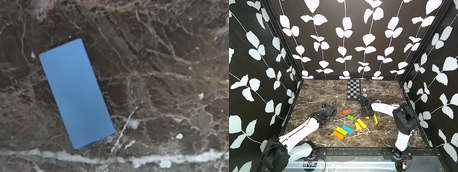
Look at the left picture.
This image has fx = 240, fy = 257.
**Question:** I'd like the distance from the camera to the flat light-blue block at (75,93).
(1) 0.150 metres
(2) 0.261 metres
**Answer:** (1)

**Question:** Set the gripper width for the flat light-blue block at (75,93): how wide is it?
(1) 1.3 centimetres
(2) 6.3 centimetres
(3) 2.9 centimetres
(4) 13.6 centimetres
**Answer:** (3)

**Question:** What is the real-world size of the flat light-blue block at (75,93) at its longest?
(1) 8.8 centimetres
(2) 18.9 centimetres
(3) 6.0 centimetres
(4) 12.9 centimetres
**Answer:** (3)

